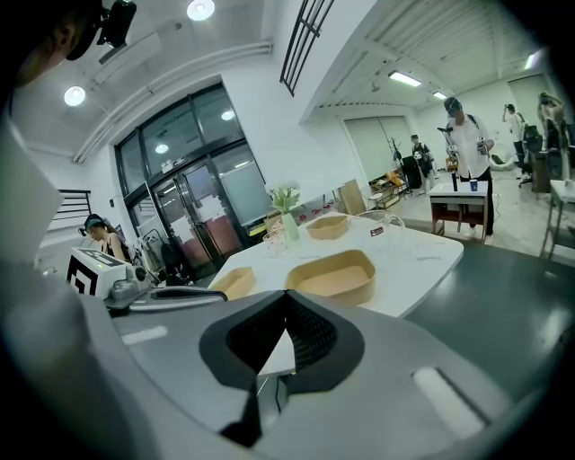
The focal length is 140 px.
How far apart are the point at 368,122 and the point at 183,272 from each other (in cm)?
651.8

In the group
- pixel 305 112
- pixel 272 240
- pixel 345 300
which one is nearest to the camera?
pixel 345 300

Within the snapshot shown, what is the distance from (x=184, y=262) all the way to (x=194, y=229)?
88.9cm

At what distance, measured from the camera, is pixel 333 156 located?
2.937 metres

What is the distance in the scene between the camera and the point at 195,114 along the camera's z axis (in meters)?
2.456

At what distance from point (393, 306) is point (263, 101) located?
12.526ft

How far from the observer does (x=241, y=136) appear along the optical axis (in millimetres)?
2714

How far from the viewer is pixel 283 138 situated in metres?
2.690

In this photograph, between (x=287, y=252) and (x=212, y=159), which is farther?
(x=212, y=159)

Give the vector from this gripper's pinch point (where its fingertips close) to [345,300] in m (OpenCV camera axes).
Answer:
(0.094, 0.062, 0.074)

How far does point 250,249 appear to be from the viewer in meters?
0.791

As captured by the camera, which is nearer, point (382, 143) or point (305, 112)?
point (305, 112)

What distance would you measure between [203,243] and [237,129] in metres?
2.807

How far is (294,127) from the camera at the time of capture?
2.688 meters

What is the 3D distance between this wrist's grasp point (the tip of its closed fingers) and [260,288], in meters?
0.287

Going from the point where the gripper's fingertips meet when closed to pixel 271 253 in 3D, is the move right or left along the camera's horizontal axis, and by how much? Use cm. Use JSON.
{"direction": "left", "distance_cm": 5.5}

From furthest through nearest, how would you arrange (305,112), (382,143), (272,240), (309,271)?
(382,143)
(305,112)
(272,240)
(309,271)

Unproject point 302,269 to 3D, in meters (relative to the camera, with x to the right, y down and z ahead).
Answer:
(0.034, 0.103, 0.302)

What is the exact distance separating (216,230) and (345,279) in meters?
3.196

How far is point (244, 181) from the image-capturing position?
2.958 metres

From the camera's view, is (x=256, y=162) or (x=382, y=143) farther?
(x=382, y=143)

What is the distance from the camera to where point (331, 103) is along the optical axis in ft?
8.560

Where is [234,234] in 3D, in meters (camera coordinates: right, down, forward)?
(-1.233, 0.249, 3.000)

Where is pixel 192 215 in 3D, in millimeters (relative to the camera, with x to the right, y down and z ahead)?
(-2174, -205, 2744)

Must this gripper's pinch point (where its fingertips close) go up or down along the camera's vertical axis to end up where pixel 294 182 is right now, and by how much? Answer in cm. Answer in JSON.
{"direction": "up", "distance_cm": 22.5}

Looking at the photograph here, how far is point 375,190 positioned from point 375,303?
387.0 centimetres

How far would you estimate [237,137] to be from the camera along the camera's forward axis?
2.704 metres
